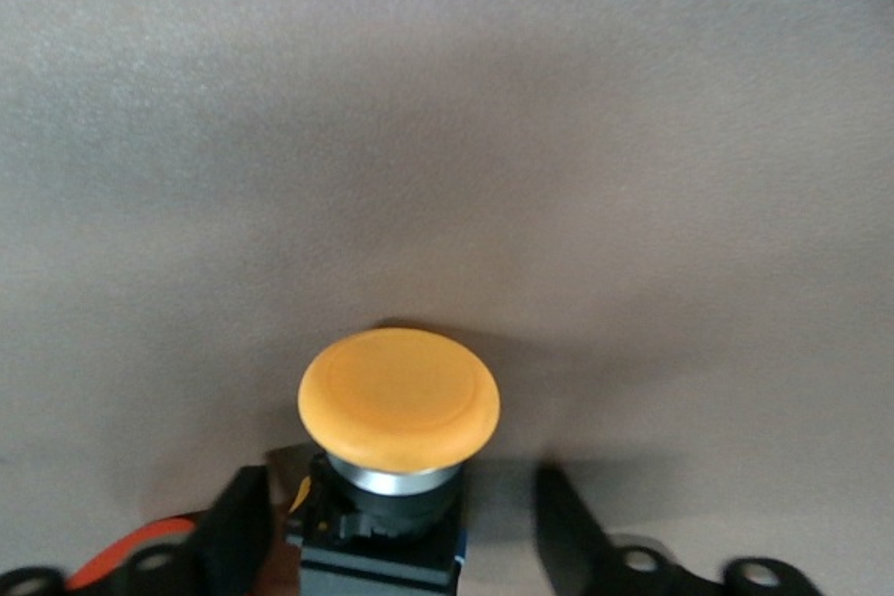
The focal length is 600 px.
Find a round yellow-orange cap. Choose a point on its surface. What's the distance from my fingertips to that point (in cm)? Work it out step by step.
Where the fingertips would meet: at (404, 488), depth ≈ 16.4 cm
Round yellow-orange cap: at (398, 401), depth ≈ 11.5 cm
Ahead = object depth − fingertip depth = 11.5 − 16.4 = -4.9 cm
Right of the fingertips ≈ 0.2 cm
Down from the fingertips ≈ -3.6 cm
Total distance = √(ahead² + right² + down²) = √((-4.9)² + 0.2² + (-3.6)²) = 6.1 cm
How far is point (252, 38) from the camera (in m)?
0.113
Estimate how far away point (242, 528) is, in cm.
13.5
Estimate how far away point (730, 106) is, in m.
0.109
